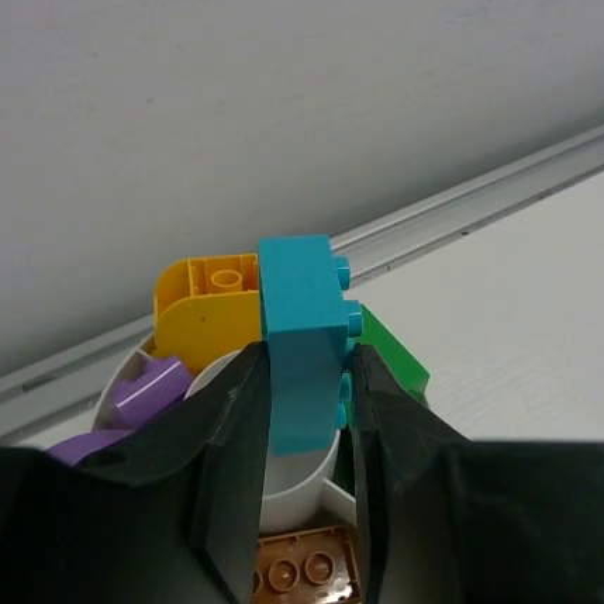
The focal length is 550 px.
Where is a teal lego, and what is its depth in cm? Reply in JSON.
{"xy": [309, 323], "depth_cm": 12.3}
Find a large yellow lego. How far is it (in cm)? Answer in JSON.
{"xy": [206, 296], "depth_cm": 21.8}
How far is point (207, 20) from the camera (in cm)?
26.9
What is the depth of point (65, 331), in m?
0.38
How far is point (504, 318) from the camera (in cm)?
37.3
